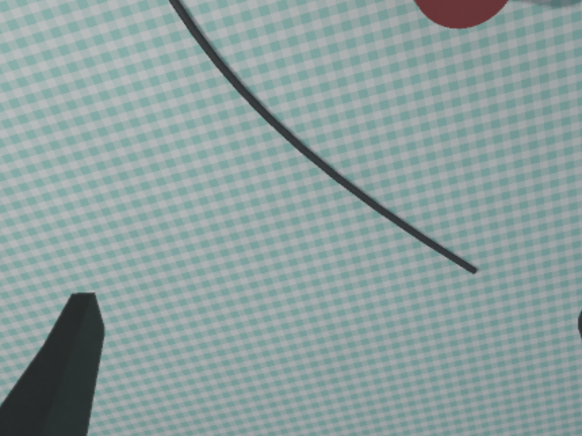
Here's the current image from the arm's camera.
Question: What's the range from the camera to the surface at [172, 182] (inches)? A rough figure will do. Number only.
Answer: 16

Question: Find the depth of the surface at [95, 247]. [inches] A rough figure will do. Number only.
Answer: 17

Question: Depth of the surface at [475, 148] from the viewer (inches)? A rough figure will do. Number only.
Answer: 15

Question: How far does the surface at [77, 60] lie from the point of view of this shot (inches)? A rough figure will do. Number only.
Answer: 14

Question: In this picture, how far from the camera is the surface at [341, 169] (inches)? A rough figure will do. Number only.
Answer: 16

